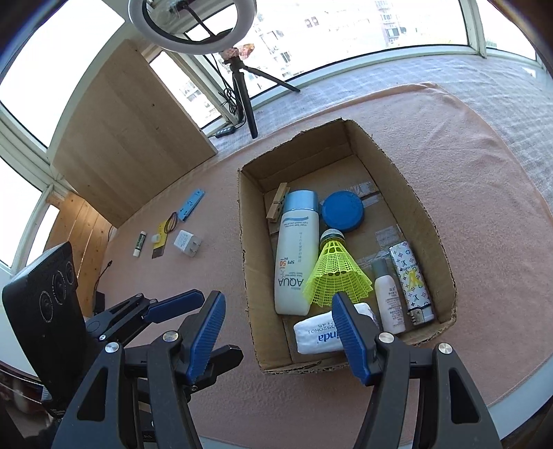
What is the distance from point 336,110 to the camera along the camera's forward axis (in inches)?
13.78

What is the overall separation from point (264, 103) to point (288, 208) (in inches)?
16.75

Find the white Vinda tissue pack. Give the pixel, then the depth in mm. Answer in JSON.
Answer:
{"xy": [323, 337], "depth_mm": 126}

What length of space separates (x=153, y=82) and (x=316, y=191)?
1.456 ft

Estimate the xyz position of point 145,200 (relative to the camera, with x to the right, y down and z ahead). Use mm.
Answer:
(-427, -124, 582)

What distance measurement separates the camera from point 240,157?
42.0cm

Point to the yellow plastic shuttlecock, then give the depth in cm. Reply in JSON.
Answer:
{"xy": [334, 273], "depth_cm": 17.3}

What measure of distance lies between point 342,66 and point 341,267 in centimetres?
55.9

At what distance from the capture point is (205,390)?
0.228 metres

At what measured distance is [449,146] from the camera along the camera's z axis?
0.211 m

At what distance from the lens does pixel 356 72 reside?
40.0 cm

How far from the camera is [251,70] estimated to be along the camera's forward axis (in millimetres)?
362

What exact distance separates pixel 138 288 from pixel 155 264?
82 millimetres

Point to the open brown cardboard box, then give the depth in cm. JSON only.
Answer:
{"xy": [411, 196], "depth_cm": 15.9}

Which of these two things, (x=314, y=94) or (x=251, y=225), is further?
(x=314, y=94)

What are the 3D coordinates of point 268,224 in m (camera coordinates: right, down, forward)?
(-0.013, -0.020, 0.290)

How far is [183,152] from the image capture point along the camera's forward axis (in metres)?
0.473

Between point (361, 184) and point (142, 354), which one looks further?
point (361, 184)

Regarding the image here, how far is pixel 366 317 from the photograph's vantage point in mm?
87
